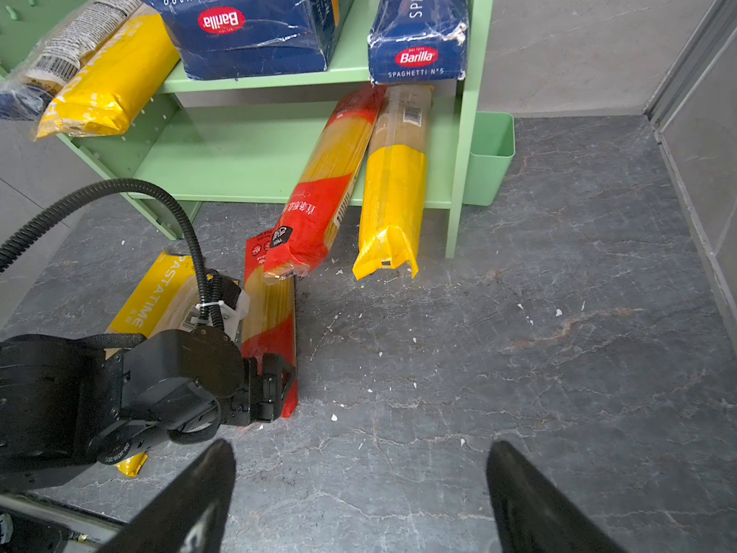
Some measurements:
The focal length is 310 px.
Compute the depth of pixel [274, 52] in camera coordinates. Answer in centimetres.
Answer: ~25.7 centimetres
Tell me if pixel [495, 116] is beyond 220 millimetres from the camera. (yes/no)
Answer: yes
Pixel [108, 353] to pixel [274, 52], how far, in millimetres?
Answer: ~254 millimetres
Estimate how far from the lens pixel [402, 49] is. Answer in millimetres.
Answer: ~212 millimetres
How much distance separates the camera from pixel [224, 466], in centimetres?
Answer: ~8.5 centimetres
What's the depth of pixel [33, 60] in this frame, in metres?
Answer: ~0.299 metres
